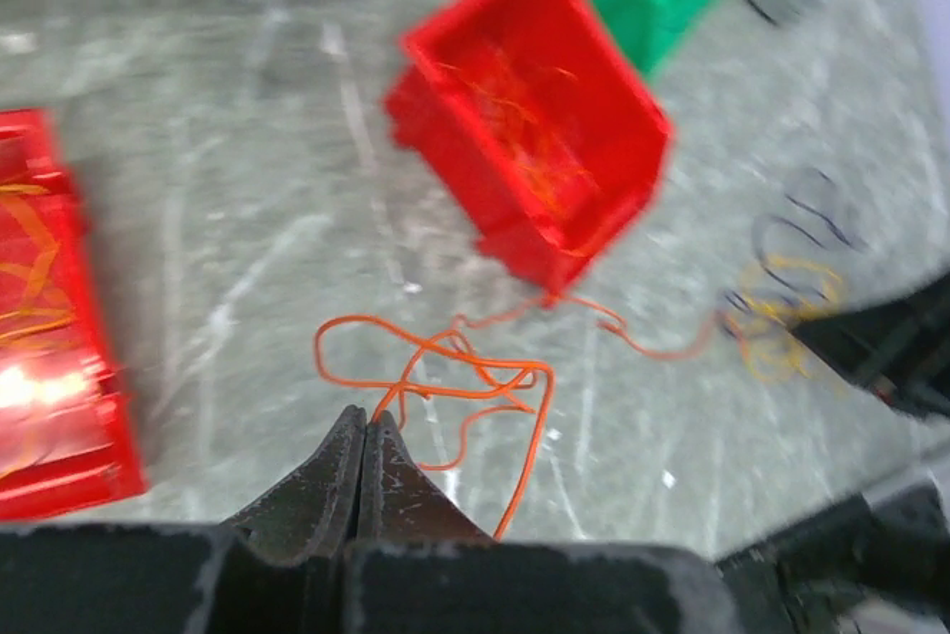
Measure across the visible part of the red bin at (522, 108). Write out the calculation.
Physical size ≈ 12.8 cm
Edges: (451, 190), (622, 57)
Size in the image = √((622 - 451)² + (190 - 57)²) = 217 px
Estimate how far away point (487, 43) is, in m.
0.421
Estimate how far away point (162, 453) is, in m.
0.345
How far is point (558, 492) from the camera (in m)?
0.429
